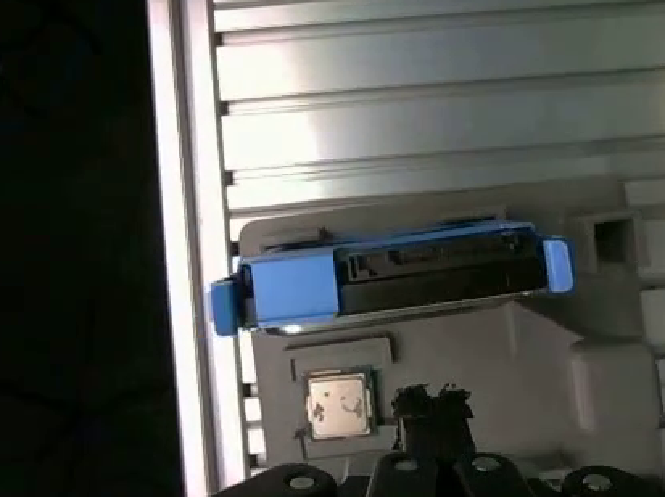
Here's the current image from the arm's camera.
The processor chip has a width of 36 millimeters.
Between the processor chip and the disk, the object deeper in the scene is the processor chip.
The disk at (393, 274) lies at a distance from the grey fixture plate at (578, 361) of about 71 millimeters.
